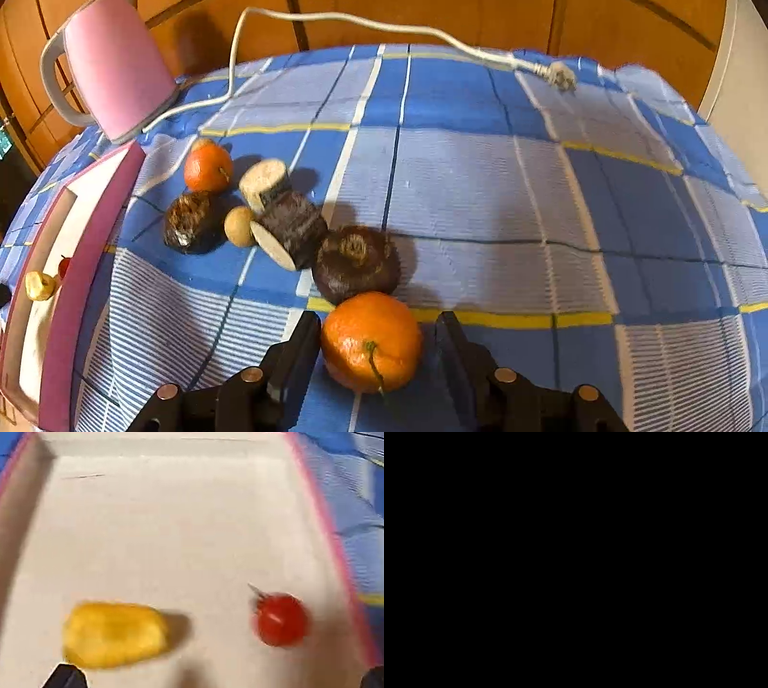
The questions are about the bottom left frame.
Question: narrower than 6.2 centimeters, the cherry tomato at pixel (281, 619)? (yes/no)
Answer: yes

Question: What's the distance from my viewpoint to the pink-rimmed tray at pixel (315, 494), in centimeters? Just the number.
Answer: 25

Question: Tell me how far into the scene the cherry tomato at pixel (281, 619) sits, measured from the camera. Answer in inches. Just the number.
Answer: 8

